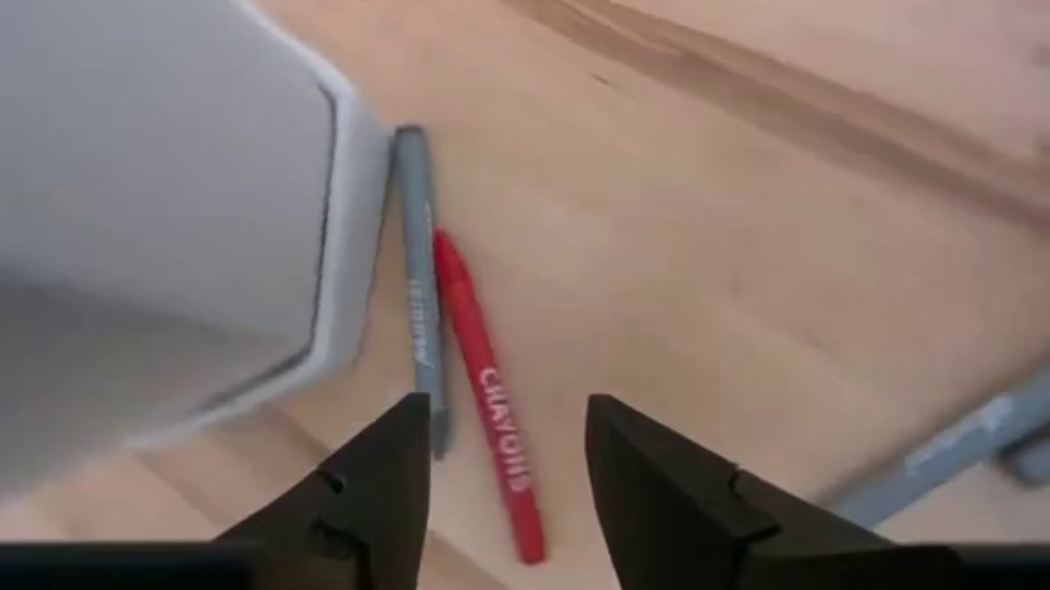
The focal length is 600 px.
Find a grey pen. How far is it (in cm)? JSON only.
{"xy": [413, 152], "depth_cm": 15.6}
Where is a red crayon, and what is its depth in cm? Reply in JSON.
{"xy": [457, 294], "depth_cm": 15.3}
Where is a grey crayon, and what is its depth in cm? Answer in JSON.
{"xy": [1010, 415], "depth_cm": 11.5}
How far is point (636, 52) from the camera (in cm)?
13.9
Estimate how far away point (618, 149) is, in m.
0.141
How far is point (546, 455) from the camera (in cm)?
14.9
